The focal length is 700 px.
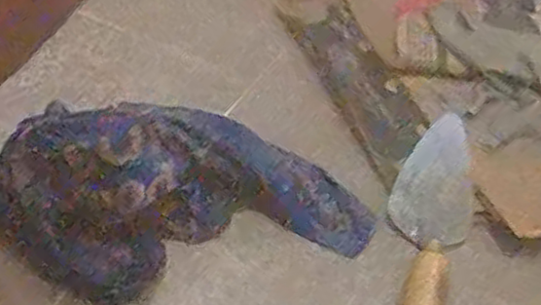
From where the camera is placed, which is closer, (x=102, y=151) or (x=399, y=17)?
(x=102, y=151)

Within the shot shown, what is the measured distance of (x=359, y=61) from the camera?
774mm

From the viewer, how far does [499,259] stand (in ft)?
2.031

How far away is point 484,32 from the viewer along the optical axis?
0.807m

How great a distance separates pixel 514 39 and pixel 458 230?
27.4 centimetres

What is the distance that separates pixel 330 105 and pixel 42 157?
31.0cm

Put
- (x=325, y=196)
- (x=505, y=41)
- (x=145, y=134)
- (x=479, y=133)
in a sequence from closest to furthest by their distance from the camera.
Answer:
(x=145, y=134), (x=325, y=196), (x=479, y=133), (x=505, y=41)

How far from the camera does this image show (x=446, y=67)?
0.774 meters

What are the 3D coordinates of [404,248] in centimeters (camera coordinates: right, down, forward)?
(11.4, 8.2, 59.7)

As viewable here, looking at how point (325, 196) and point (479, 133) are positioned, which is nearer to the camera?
point (325, 196)

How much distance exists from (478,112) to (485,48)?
0.331 feet

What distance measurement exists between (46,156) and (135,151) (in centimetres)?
7.3

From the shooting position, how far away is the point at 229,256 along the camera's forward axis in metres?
0.582

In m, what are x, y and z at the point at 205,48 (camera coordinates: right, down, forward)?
(-0.074, -0.117, 0.799)

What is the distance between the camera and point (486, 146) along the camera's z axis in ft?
2.248

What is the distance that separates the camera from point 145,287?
1.787 feet

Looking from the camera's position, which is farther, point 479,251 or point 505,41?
point 505,41

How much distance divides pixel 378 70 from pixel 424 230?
21.3cm

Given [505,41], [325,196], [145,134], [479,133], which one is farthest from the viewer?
[505,41]

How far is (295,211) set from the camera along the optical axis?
1.999 feet

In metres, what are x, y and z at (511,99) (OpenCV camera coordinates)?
(0.247, -0.053, 0.729)

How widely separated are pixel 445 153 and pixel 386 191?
71 millimetres

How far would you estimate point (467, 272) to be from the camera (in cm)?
61.2
